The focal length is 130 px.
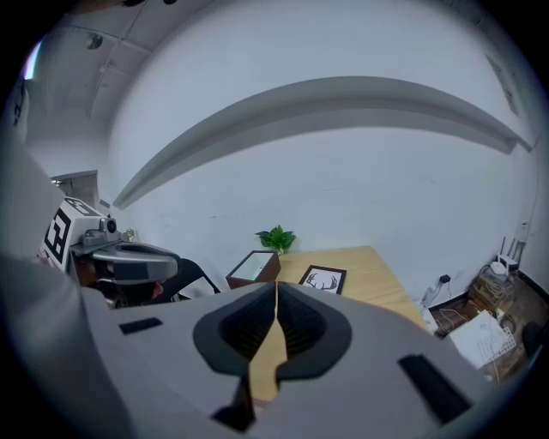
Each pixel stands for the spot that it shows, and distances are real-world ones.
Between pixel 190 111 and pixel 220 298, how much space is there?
34.87 inches

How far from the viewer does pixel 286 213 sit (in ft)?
2.21

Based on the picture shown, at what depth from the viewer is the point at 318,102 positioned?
48.4 cm

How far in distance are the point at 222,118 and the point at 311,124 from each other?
44.6 cm

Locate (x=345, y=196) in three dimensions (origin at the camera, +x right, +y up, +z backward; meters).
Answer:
(0.334, 0.107, -0.571)

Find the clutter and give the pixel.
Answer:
(492,330)

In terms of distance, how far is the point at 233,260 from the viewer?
865 mm

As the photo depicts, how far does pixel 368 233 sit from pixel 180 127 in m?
1.18

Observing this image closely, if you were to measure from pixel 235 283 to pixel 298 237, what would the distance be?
1.310 ft

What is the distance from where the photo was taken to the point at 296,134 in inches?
21.98

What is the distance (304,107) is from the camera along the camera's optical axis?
0.51 m

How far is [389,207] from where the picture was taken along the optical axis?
0.52m

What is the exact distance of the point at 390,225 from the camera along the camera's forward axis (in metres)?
0.53

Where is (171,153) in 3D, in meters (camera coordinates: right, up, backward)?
(-0.759, 0.480, -0.728)

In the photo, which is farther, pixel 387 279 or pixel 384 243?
pixel 384 243

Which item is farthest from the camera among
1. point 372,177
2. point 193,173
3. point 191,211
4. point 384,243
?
point 191,211

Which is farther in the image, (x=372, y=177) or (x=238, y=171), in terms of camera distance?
(x=238, y=171)

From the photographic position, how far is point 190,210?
2.872 ft
